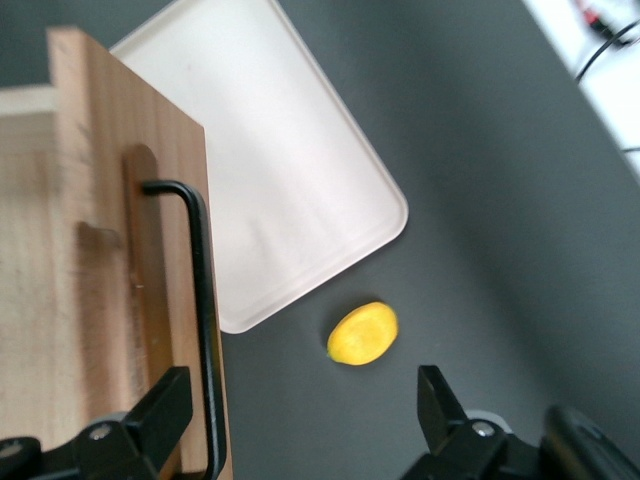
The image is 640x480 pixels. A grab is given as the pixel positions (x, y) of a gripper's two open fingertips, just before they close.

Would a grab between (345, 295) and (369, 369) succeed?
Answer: Yes

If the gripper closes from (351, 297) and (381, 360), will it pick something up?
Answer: Yes

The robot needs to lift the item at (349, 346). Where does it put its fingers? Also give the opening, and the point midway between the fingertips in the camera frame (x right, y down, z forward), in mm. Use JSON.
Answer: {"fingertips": [[324, 340], [398, 316]], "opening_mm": 90, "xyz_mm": [42, 101, 441]}

